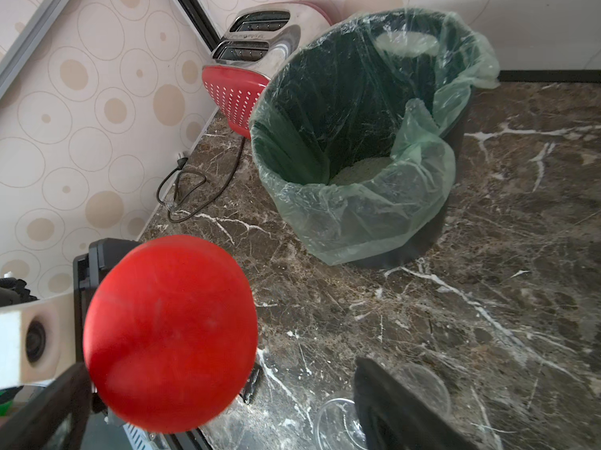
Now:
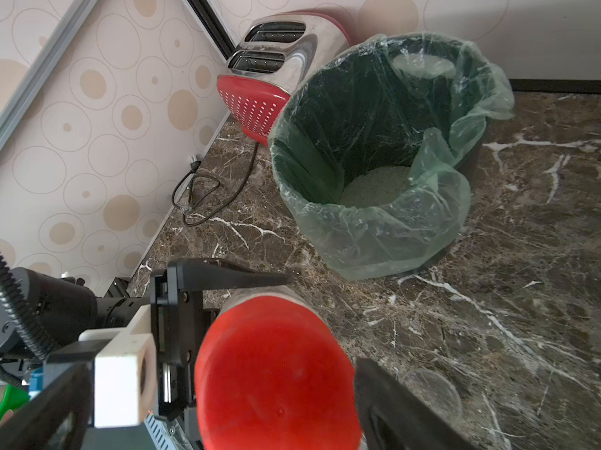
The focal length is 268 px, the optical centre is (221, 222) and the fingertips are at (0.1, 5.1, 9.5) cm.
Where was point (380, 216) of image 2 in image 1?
[361, 192]
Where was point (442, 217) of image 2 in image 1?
[426, 189]
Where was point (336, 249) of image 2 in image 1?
[316, 231]
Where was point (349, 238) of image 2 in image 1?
[329, 218]
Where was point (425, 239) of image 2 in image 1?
[408, 213]
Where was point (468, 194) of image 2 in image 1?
[454, 169]
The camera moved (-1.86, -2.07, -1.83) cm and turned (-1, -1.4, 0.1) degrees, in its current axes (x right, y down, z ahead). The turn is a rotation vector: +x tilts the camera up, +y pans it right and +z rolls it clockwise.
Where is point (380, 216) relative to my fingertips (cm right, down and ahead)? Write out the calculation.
Same point in image 1: (361, 192)
Lens distortion: small
Corrected for the turn = (361, 192) rotated by (1, 1.4, -0.1) degrees = (370, 187)
Disparity in y = 187 - 216 = -29 px
Pixels from centre = 187 - 222 = -35 px
Depth = (focal length * move down - pixels from centre * move ahead) / disparity = (268 * (-2.07) - (-35) * (-1.83)) / (-29) = (-554.76 - 64.05) / (-29) = -618.81 / (-29) = 21.3 cm
Right of the camera = (x - centre x) * depth / focal length = (380 - 221) * 21.3 / 268 = 12.6 cm
Down from the camera = (y - centre y) * depth / focal length = (216 - 222) * 21.3 / 268 = -0.5 cm
From the fingertips = (right, down, depth) - fingertips = (12.6, -0.5, 21.3) - (0.1, 5.1, 9.5) = (12.5, -5.6, 11.8) cm
Between the fingers? no
